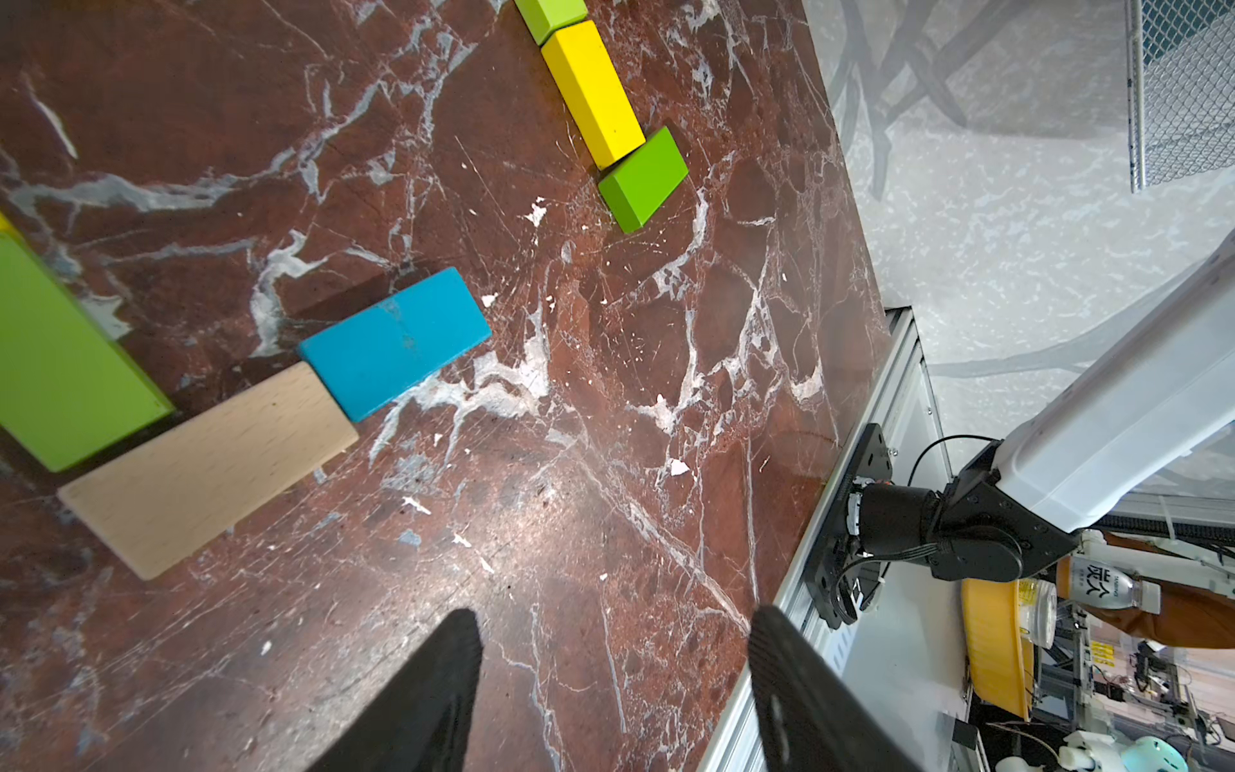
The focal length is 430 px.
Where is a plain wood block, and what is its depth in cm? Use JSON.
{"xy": [161, 500], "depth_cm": 11.5}
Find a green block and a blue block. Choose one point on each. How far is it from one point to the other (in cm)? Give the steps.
Green block: pixel (645, 178), depth: about 24.4 cm
Blue block: pixel (383, 349), depth: about 15.2 cm
Gap across the image: about 13.8 cm
Depth gap = 24.4 - 15.2 = 9.2 cm
Distance = sqrt(gap across the image^2 + depth gap^2) = sqrt(13.8^2 + 9.2^2) = 16.6 cm
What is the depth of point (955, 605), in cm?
66.7
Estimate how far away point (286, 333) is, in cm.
14.6
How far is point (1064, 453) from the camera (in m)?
0.281
